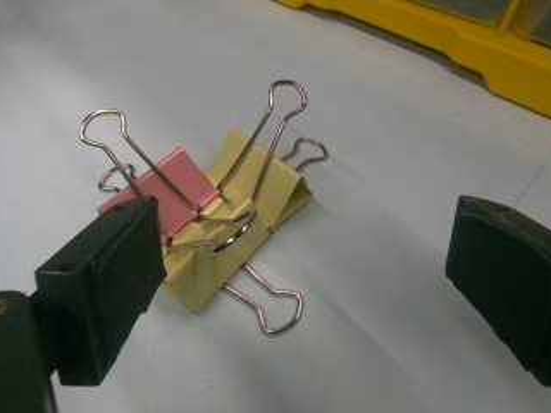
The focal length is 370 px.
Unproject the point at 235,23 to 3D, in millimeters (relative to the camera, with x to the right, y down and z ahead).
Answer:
(-27, -124, 252)

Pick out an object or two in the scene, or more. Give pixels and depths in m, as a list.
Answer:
- binder clips (207, 228): 0.147 m

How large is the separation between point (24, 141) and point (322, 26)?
0.620 feet

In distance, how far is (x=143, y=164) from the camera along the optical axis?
0.178m

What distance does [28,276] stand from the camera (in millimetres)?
144

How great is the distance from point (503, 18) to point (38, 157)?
0.779ft

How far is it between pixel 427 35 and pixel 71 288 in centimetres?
21.5

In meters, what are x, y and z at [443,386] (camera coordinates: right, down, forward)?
(0.053, 0.057, 0.117)

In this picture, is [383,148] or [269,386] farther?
[383,148]

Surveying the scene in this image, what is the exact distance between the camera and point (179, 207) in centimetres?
14.8

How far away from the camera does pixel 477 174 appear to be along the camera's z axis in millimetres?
167

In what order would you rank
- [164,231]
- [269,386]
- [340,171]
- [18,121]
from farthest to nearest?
[18,121]
[340,171]
[164,231]
[269,386]

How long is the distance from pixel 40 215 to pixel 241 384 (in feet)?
0.374

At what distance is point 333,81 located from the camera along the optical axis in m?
0.210

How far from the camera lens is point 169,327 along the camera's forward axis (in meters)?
0.131

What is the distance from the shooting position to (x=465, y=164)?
0.561 feet

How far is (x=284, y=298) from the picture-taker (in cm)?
13.6

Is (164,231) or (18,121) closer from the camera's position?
(164,231)
